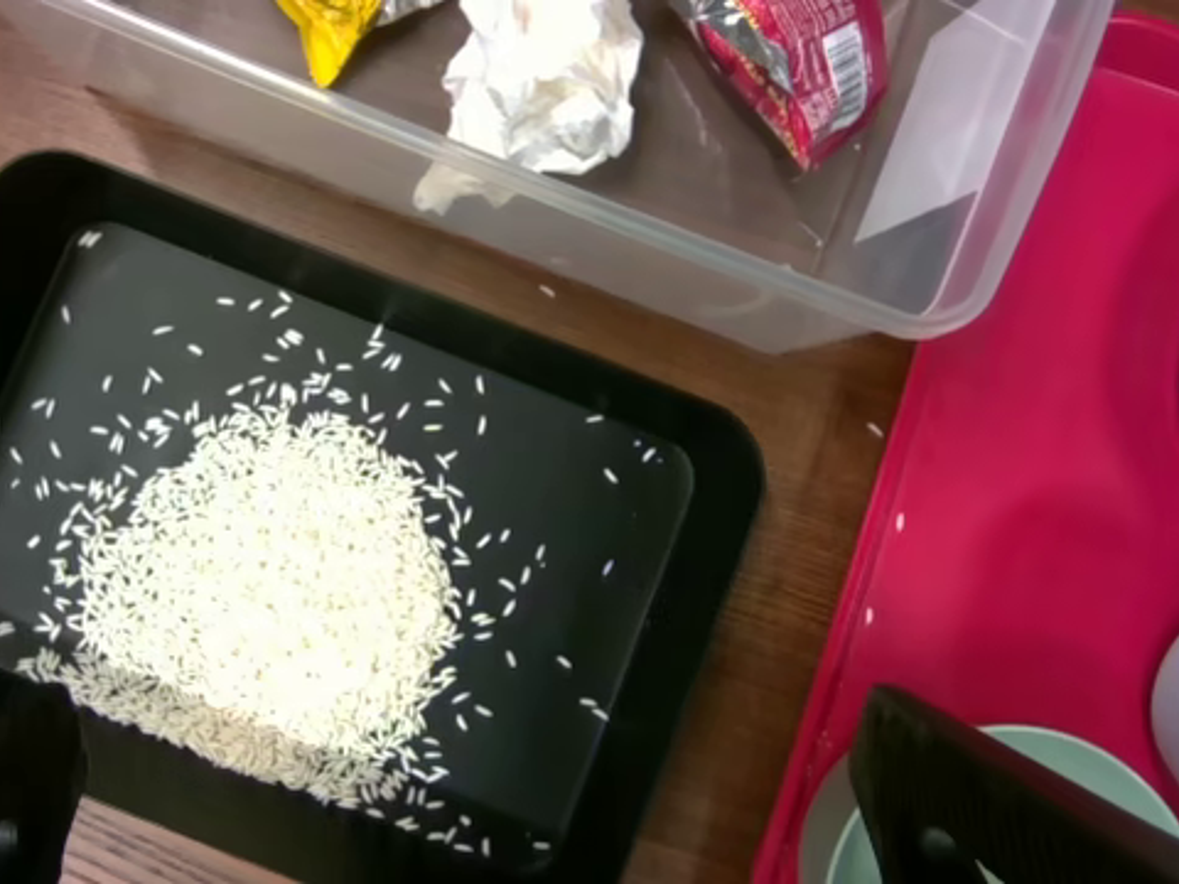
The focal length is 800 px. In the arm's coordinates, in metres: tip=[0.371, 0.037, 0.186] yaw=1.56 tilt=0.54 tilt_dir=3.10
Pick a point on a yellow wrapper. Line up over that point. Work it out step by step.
Yellow wrapper: pixel (340, 35)
Spot straight below the gripper: (460, 584)
Gap right in the picture ≈ -0.046 m
Gap up in the picture ≈ 0.195 m
Picture right, in the arm's axes = (cos(yaw), sin(yaw)) = (cos(1.56), sin(1.56)) = (0.011, 1.000)
Picture up, in the arm's axes = (-sin(yaw), cos(yaw)) = (-1.000, 0.011)
Move = gap right × picture right + gap up × picture up = -0.046 × (0.011, 1.000) + 0.195 × (-1.000, 0.011) = (-0.196, -0.044) m
Goal = tip + move = (0.371, 0.037) + (-0.196, -0.044) = (0.175, -0.007) m
Distance to move = √((-0.196)² + (-0.044)²) = 0.201 m
Lined up to begin with (within 0.02 m)? 0.201 ≥ 0.02, so no
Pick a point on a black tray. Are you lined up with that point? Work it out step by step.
Black tray: pixel (50, 305)
Spot straight below the gripper: (460, 584)
Gap right in the picture ≈ -0.149 m
Gap up in the picture ≈ 0.097 m
Picture right, in the arm's axes = (cos(yaw), sin(yaw)) = (cos(1.56), sin(1.56)) = (0.011, 1.000)
Picture up, in the arm's axes = (-sin(yaw), cos(yaw)) = (-1.000, 0.011)
Move = gap right × picture right + gap up × picture up = -0.149 × (0.011, 1.000) + 0.097 × (-1.000, 0.011) = (-0.099, -0.148) m
Goal = tip + move = (0.371, 0.037) + (-0.099, -0.148) = (0.272, -0.111) m
Distance to move = √((-0.099)² + (-0.148)²) = 0.178 m
Lined up (within 0.02 m)? 0.178 ≥ 0.02, so no
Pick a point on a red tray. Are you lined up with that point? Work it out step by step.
Red tray: pixel (1050, 548)
Spot straight below the gripper: (460, 584)
Gap right in the picture ≈ 0.219 m
Gap up in the picture ≈ 0.014 m
Picture right, in the arm's axes = (cos(yaw), sin(yaw)) = (cos(1.56), sin(1.56)) = (0.011, 1.000)
Picture up, in the arm's axes = (-sin(yaw), cos(yaw)) = (-1.000, 0.011)
Move = gap right × picture right + gap up × picture up = 0.219 × (0.011, 1.000) + 0.014 × (-1.000, 0.011) = (-0.012, 0.219) m
Goal = tip + move = (0.371, 0.037) + (-0.012, 0.219) = (0.359, 0.256) m
Distance to move = √((-0.012)² + 0.219²) = 0.219 m
Lined up (within 0.02 m)? 0.219 ≥ 0.02, so no
